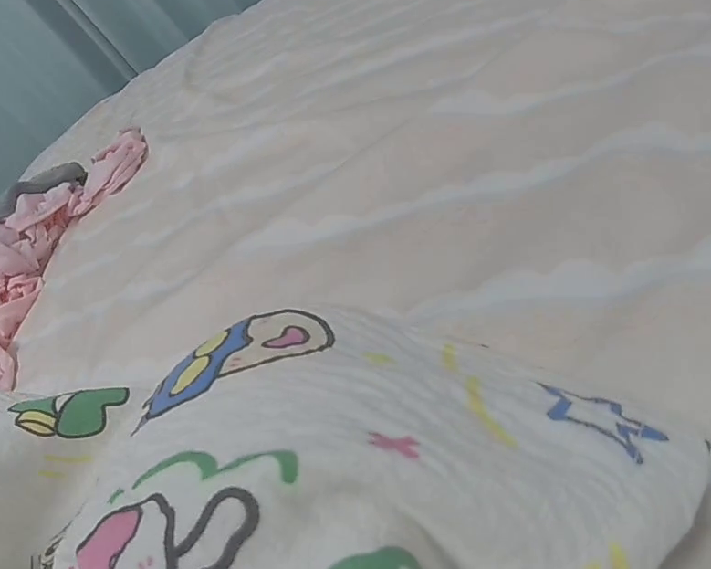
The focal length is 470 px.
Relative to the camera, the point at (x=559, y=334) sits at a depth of 7 inches.
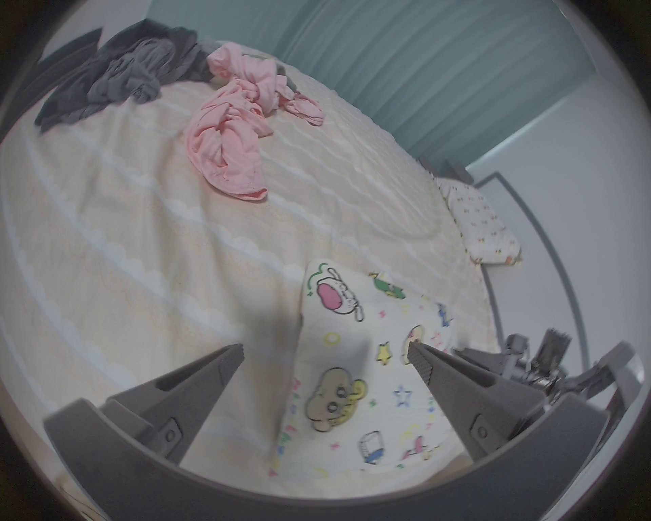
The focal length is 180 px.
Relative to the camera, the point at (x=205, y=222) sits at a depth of 6 inches.
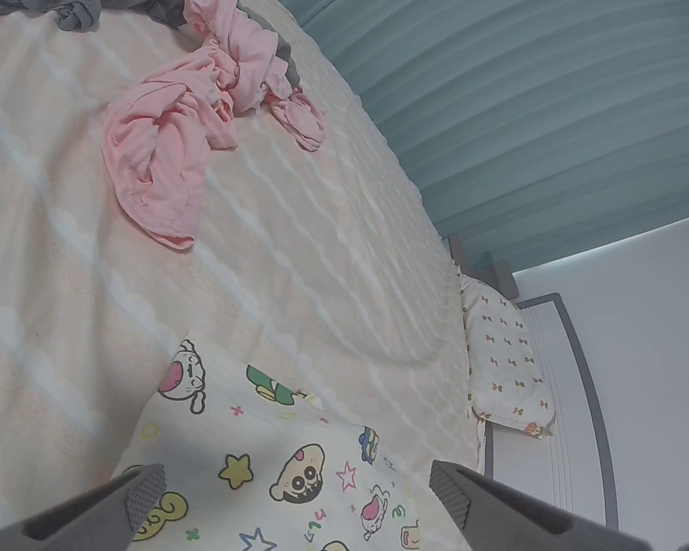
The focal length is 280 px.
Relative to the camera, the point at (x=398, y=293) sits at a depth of 22 inches.
